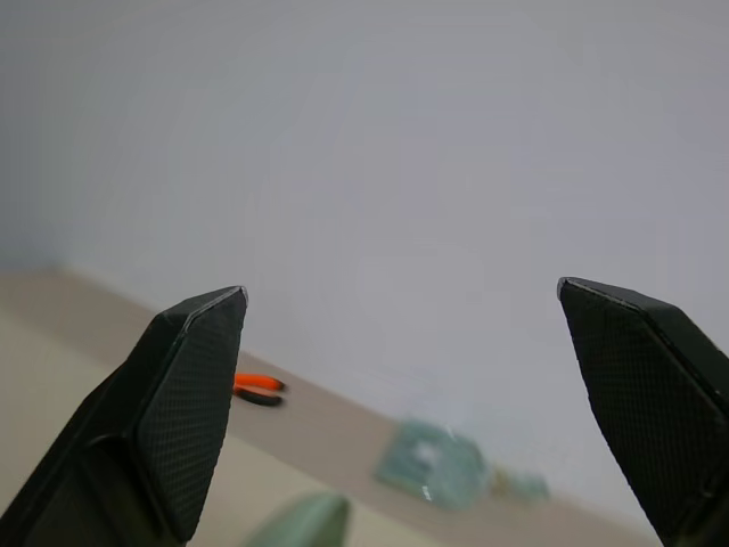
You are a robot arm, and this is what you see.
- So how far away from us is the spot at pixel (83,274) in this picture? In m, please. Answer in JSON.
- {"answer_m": 0.849}
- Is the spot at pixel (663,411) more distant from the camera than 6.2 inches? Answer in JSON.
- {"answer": false}
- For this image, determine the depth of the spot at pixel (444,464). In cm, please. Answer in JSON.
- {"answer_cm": 54.3}
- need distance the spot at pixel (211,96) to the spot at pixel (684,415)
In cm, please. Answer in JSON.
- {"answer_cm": 80.8}
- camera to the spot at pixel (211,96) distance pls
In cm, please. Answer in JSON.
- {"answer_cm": 74.7}
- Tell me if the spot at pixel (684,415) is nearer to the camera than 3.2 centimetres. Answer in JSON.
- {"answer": false}
